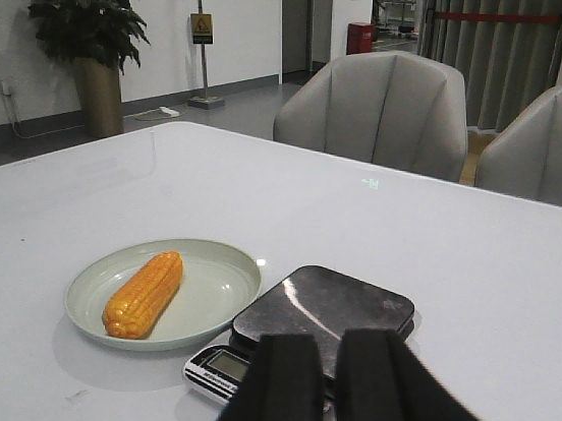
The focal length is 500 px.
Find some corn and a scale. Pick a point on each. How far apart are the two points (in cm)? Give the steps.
Corn: pixel (131, 312), depth ≈ 45.8 cm
Scale: pixel (322, 302), depth ≈ 48.9 cm
Offset in the image plane ≈ 17.3 cm
Depth offset = 48.9 − 45.8 = 3.1 cm
Total distance = √(offset in the image plane² + depth offset²) = √(17.3² + 3.1²) = 17.6 cm
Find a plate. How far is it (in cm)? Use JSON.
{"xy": [222, 277], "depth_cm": 57.7}
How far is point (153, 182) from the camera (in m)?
0.853
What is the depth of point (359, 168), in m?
0.963
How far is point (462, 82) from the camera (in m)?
1.166
